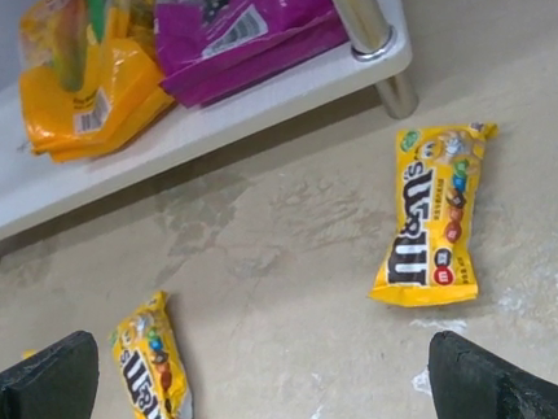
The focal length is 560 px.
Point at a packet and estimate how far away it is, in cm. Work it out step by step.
Pixel: (425, 275)
Edges: (422, 305), (443, 127)
Span in pixels = √((443 - 422)² + (305 - 127)²) = 179 px
Physical span ≈ 11.5 cm
Distance = focal length · physical span / span in pixels = 560 · 11.5 / 179 = 36.0 cm
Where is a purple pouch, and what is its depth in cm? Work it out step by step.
Pixel: (245, 16)
Edges: (156, 35), (346, 35)
Span in pixels = 346 - 156 = 190 px
Physical span ≈ 13.3 cm
Distance = focal length · physical span / span in pixels = 560 · 13.3 / 190 = 39.2 cm
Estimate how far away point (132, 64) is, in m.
0.400
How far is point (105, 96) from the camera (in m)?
0.417
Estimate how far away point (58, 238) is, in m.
0.565
